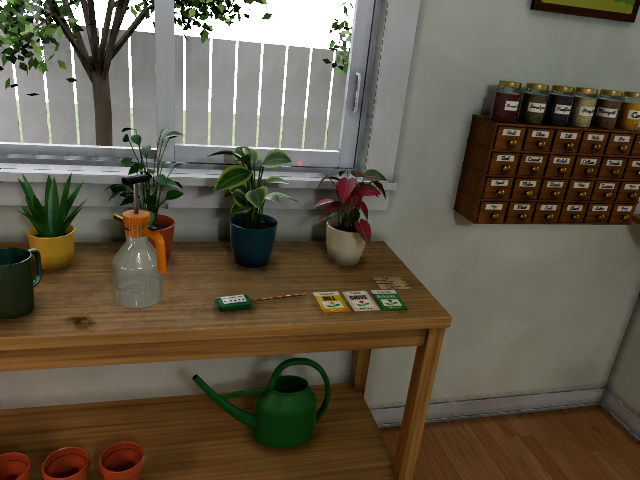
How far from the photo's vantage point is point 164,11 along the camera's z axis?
5.043 ft

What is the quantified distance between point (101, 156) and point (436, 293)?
131.8cm

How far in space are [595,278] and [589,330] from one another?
271 millimetres

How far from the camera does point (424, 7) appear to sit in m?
1.657

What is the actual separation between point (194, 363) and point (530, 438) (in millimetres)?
1489

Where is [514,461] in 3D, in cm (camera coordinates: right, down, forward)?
(80.0, 91.1, 218.4)

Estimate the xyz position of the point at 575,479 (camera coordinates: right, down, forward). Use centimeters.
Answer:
(102.3, 95.9, 212.5)

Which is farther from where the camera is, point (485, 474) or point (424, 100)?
point (485, 474)

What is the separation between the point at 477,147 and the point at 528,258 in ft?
1.975

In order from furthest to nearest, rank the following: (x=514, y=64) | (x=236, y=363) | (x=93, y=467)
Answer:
(x=236, y=363) > (x=514, y=64) > (x=93, y=467)

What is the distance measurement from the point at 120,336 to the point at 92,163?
0.672 m

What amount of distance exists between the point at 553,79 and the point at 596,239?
730mm

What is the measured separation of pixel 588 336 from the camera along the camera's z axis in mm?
2412

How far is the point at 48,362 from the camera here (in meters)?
1.238

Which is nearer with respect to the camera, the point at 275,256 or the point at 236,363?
the point at 275,256

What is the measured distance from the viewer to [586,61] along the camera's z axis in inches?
73.53

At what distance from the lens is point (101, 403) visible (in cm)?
186.7

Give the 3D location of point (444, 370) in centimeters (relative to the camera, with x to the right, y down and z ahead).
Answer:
(53.4, 56.0, 227.6)

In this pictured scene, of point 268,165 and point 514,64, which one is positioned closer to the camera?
point 268,165

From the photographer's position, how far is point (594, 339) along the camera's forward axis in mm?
2429

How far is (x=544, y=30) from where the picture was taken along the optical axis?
178.4cm

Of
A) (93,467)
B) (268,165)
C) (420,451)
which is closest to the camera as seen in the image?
(268,165)

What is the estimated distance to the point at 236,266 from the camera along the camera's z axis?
5.252 feet
